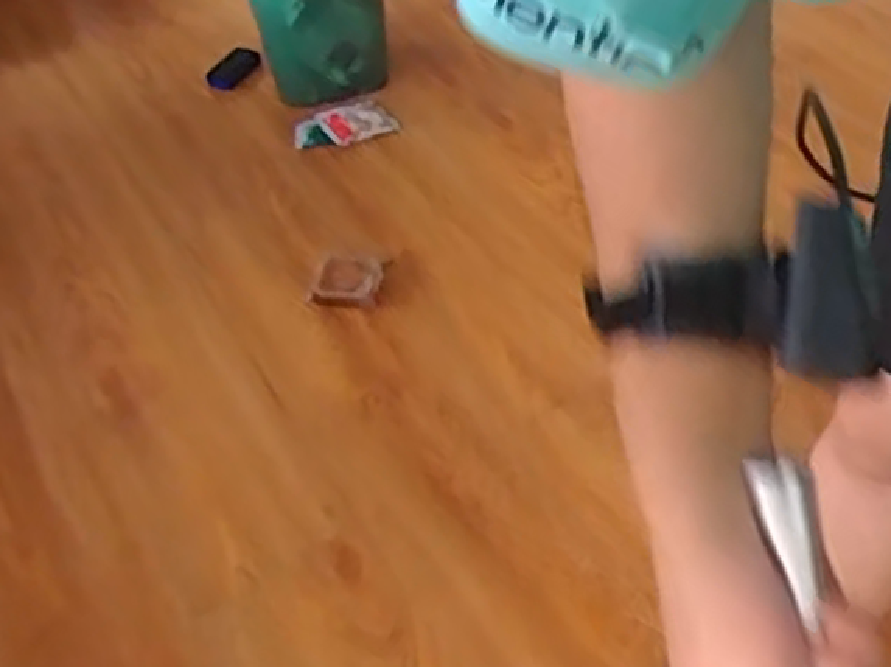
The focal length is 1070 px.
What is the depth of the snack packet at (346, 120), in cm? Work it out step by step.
Edge pixels: (294, 144), (395, 117)
Actual size ≈ 17.6 cm
Size in the image = sqrt((395 - 294)^2 + (144 - 117)^2) = 105 px
Depth = focal length * actual size / size in the image = 1070 * 17.6 / 105 = 179.4 cm
